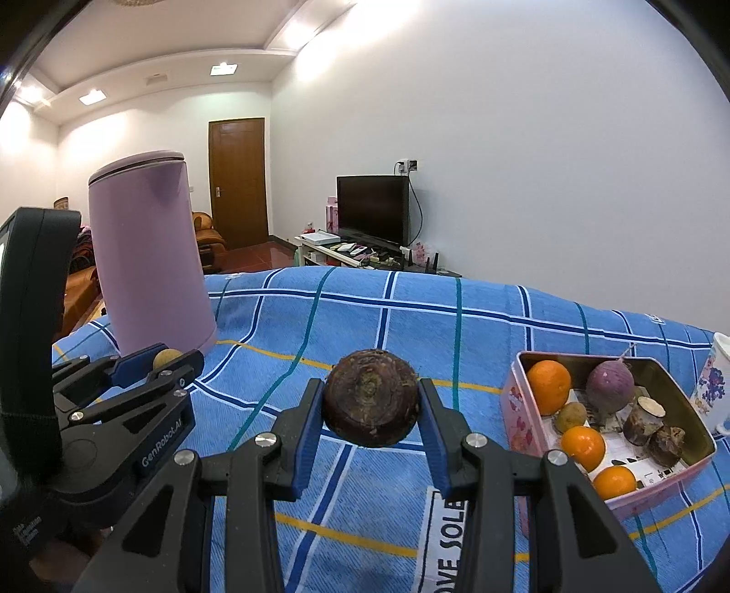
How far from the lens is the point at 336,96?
1997mm

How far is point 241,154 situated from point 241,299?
4273 millimetres

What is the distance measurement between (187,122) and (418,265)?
4024mm

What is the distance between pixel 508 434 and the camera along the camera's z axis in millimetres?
187

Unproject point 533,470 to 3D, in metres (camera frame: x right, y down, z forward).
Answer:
(0.049, 0.046, 0.062)

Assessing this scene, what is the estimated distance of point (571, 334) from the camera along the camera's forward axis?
0.247m

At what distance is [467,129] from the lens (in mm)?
1205

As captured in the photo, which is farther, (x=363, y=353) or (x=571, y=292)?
(x=571, y=292)

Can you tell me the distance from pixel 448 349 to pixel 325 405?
0.187 meters

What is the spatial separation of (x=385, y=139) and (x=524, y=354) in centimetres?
197.0

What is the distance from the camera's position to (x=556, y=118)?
2.634 feet

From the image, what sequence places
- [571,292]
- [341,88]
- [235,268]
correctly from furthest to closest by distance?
[235,268]
[341,88]
[571,292]

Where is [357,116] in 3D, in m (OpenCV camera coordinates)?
(-0.091, -1.620, 1.872)

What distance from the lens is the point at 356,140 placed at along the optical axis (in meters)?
1.972

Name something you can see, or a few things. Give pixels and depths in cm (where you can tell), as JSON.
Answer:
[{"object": "pink tin box", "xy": [516, 402], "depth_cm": 18.5}, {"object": "patterned white cup", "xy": [716, 379]}, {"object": "dark brown round taro", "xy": [371, 404], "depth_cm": 10.2}, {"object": "purple round root", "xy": [610, 381]}]

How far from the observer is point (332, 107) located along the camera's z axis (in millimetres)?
2094

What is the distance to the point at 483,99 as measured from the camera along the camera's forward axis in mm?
1052

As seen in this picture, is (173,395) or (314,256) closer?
(173,395)
